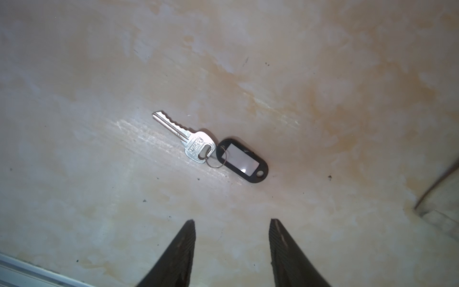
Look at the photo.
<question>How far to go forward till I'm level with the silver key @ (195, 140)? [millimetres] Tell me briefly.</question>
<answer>Close to 53 mm.</answer>
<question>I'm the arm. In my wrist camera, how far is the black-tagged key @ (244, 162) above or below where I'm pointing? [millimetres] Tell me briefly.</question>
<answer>Just 9 mm up.</answer>
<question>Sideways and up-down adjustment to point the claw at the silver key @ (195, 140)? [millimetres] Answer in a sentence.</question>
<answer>Shift it 28 mm to the left and 26 mm up.</answer>
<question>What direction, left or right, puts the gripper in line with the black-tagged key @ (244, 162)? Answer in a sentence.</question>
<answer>I'd say right.</answer>
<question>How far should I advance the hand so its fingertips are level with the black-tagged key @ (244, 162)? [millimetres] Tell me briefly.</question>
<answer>49 mm along the approach axis.</answer>
